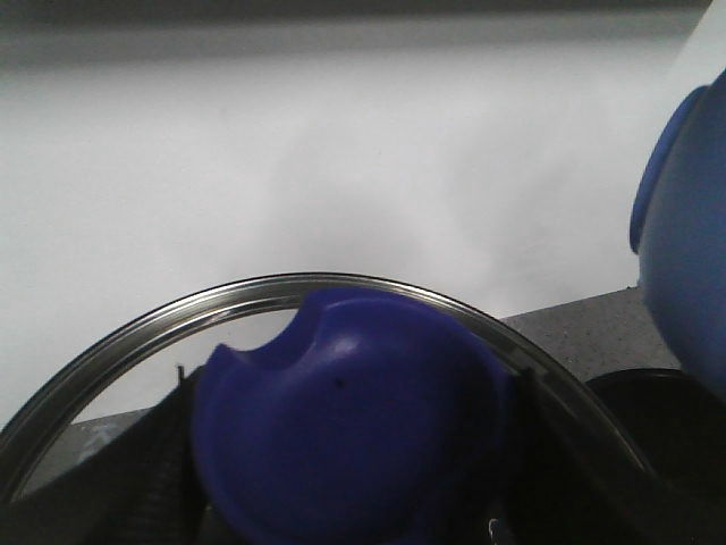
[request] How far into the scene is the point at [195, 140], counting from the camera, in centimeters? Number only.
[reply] 32.8
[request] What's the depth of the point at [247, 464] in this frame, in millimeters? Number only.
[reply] 91
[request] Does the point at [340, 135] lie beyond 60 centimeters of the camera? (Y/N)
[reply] N
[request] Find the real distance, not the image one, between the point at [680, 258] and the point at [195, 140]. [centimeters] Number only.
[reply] 25.5
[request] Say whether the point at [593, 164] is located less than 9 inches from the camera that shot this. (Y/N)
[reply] N
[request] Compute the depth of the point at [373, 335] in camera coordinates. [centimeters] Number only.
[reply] 10.9
